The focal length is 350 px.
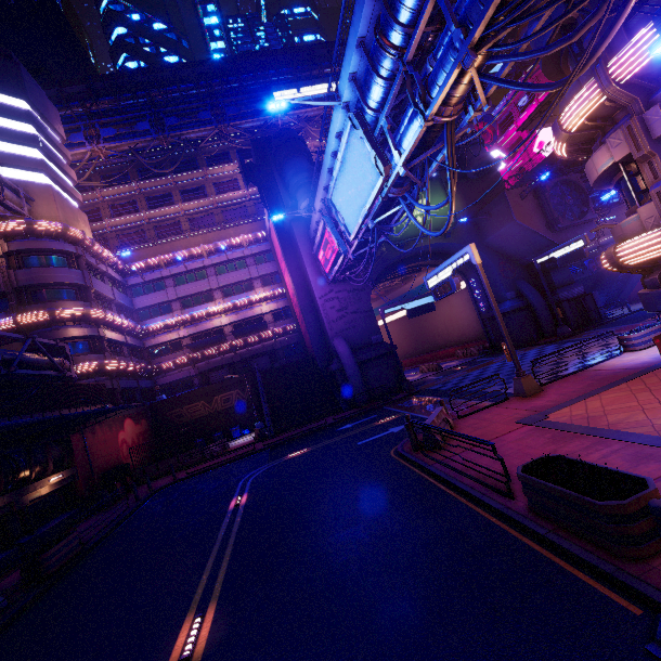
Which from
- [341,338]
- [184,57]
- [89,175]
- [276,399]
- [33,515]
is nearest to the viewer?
[33,515]

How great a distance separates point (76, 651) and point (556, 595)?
983cm

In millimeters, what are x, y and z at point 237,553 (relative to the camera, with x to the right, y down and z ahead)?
(-2615, 6290, 9866)

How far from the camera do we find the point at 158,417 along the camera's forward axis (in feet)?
116

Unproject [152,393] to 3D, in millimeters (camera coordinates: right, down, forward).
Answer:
(-20287, 7195, 39687)

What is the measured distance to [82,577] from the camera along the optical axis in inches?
475

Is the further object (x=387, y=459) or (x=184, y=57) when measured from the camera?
(x=184, y=57)

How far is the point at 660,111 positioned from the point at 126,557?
21.3 meters

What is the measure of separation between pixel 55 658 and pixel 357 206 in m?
18.7

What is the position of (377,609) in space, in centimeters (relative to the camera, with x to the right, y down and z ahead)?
(81, 476, 595)

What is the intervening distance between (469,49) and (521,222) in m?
23.8

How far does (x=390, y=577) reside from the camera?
21.9ft

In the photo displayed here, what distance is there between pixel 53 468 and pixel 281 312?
27.6m

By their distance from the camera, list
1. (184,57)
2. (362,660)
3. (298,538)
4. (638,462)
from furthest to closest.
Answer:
(184,57)
(298,538)
(638,462)
(362,660)

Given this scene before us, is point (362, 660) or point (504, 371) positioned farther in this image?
point (504, 371)

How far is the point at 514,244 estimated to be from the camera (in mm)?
32113

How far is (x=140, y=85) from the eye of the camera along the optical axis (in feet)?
149

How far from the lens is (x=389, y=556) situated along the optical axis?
288 inches

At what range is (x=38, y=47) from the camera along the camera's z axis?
5947 centimetres

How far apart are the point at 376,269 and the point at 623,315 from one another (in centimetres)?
2203

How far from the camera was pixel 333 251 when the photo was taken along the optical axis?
25.0 m

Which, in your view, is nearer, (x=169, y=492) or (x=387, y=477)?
(x=387, y=477)

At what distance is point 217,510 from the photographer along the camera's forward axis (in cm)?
1436
